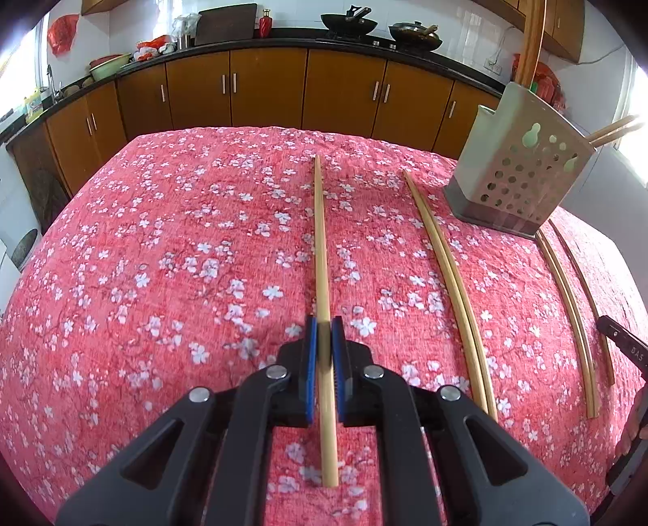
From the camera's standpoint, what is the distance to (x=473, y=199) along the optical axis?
0.20m

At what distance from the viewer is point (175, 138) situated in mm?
262

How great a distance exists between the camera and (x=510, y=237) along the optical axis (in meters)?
0.21

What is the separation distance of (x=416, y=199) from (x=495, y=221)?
0.302ft

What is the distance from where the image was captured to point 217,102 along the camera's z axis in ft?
3.32

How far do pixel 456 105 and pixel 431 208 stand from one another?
129.0cm

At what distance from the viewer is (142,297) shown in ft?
0.41

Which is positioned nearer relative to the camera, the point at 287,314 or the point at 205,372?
the point at 205,372

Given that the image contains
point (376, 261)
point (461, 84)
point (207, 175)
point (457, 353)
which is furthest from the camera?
point (461, 84)

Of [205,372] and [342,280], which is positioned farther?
[342,280]

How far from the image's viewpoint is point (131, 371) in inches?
3.79

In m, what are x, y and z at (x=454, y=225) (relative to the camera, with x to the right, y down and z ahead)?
(0.121, -0.036, 0.205)

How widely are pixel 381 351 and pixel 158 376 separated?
121mm

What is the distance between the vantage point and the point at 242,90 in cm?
97.6

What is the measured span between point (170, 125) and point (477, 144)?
1.52m

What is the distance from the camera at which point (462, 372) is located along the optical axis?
0.12 metres

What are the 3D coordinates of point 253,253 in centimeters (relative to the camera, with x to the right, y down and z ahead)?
(-4.5, -0.7, 15.8)

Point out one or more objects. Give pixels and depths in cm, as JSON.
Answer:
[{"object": "grey perforated utensil holder", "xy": [514, 173], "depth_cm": 16.2}, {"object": "pale bamboo chopstick", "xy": [321, 242], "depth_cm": 16.6}, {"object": "red floral tablecloth", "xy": [182, 263], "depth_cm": 14.5}]
